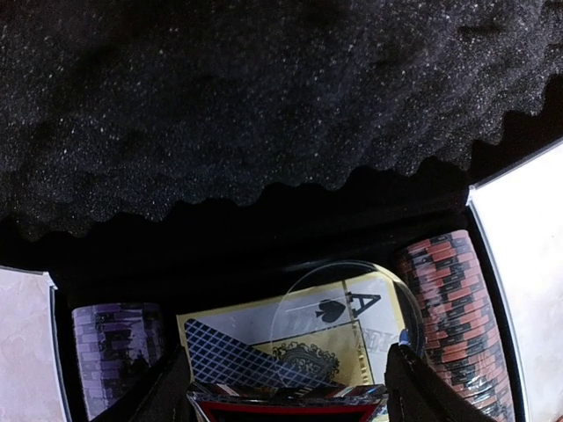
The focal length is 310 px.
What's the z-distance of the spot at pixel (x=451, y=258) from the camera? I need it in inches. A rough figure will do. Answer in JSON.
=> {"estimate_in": 4}
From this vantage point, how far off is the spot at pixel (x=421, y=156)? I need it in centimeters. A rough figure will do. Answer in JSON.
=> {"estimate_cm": 11}
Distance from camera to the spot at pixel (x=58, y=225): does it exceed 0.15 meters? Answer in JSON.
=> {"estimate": false}
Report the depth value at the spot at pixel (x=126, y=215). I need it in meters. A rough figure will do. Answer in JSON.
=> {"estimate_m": 0.11}
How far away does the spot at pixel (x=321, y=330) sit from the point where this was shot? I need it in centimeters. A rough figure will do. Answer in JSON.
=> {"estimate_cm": 11}
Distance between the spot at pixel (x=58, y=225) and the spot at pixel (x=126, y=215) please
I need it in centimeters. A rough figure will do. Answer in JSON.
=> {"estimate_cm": 3}
